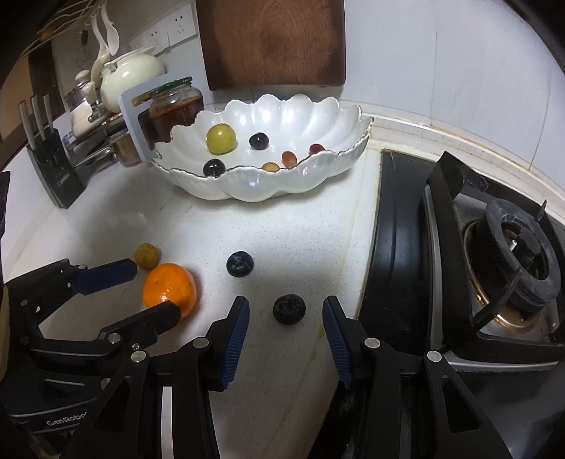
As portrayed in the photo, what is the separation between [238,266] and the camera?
0.560ft

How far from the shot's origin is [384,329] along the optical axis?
0.133m

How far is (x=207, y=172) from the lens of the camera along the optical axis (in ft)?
0.836

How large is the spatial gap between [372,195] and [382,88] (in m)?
0.216

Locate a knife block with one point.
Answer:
(53, 170)

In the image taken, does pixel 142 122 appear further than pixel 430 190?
Yes

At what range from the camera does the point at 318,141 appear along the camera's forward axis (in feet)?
1.007

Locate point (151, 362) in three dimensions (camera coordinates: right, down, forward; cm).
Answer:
(-5.3, 4.8, 6.4)

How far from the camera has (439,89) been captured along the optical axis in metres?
0.219

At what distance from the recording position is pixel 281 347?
137 mm

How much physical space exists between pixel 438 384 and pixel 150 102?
510 millimetres

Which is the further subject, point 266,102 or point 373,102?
point 266,102

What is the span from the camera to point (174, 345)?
139 millimetres

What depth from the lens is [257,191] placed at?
18.7cm

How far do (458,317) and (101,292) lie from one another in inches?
12.54

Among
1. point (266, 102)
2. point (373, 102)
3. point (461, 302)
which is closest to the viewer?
point (461, 302)

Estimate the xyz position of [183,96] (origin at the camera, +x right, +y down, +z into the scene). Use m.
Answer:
(-0.171, -0.244, 0.275)

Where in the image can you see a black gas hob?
[494,254]

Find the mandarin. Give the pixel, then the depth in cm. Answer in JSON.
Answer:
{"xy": [170, 290], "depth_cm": 13.7}

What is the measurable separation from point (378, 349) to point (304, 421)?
81mm
